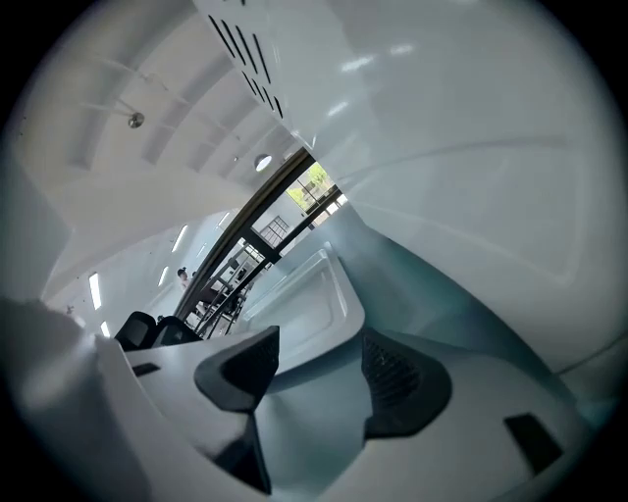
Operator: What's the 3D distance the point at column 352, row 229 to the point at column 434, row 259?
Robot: ~8.6 in
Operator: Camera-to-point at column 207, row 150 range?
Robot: ~106.2 in
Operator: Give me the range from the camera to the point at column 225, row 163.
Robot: ~134.5 in
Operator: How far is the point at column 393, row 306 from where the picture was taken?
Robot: ~5.0 in
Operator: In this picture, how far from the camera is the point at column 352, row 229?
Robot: ~11.9 in
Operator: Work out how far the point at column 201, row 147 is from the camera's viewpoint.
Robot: ~98.5 in
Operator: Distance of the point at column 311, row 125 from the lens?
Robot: ~3.8 in
